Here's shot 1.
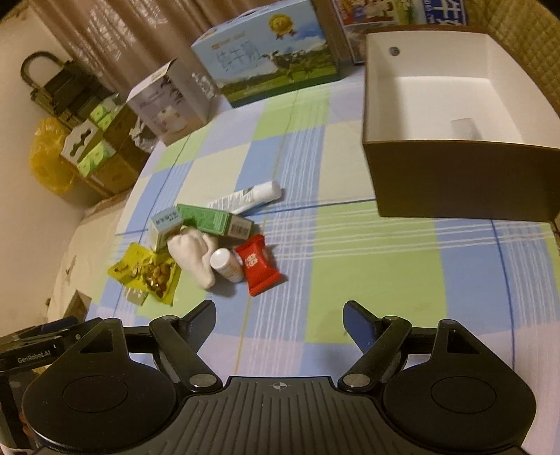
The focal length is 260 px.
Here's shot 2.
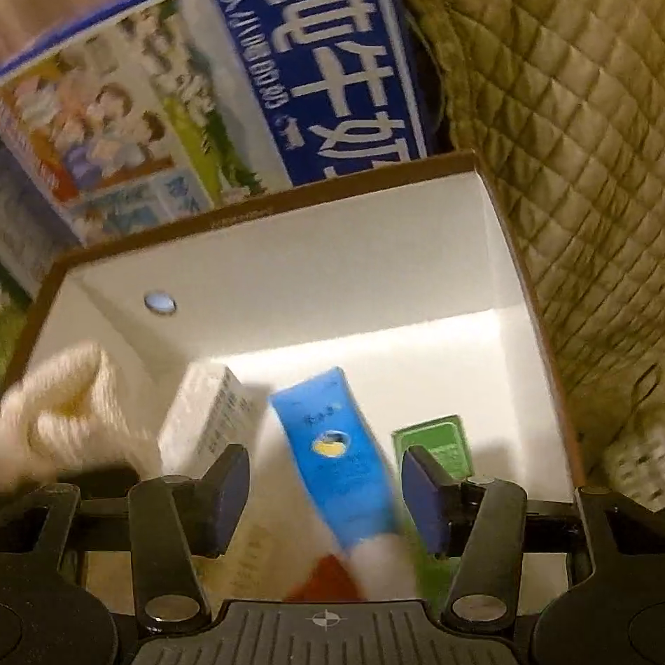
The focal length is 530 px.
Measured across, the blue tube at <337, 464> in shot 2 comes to 1.7 inches.
